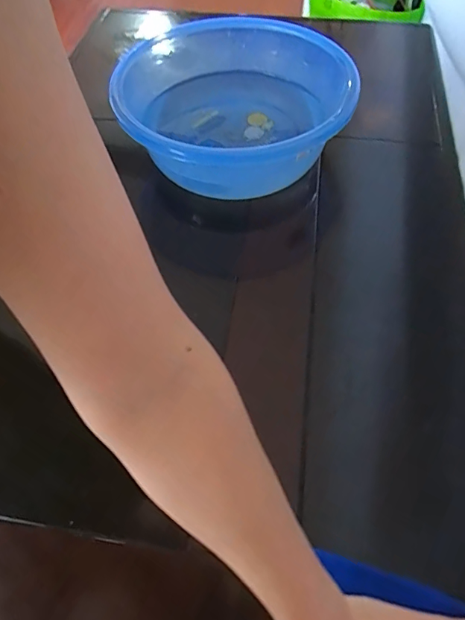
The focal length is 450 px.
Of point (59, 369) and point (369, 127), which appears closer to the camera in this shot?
point (59, 369)

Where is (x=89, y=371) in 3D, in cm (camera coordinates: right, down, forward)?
(-7.7, 3.3, 24.2)

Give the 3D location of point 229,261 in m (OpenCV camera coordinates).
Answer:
(-0.004, -0.071, 0.663)

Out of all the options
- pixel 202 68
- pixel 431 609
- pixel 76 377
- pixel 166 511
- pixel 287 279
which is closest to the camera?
pixel 76 377

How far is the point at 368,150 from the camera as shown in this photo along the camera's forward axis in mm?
713

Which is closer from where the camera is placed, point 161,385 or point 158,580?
point 161,385

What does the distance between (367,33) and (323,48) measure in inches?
16.57

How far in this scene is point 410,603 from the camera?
350 millimetres

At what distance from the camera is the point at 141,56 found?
70.1cm

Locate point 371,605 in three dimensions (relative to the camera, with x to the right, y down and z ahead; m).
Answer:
(0.107, 0.228, 0.344)

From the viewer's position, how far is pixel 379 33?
36.08 inches

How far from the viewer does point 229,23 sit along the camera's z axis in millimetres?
664

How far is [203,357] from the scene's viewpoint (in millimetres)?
262

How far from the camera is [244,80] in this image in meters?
0.699

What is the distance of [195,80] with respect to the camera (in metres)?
0.705

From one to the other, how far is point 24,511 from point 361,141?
2.148 ft

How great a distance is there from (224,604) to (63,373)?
2.111 ft

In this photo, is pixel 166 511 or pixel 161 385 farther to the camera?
pixel 166 511

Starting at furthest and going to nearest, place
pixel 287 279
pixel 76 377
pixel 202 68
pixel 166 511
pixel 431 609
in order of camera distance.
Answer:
1. pixel 202 68
2. pixel 287 279
3. pixel 431 609
4. pixel 166 511
5. pixel 76 377

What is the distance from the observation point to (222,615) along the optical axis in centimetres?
70.7

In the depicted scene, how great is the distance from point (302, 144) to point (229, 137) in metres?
0.167

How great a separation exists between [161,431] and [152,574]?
605 millimetres

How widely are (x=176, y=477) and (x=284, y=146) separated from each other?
37.8 centimetres
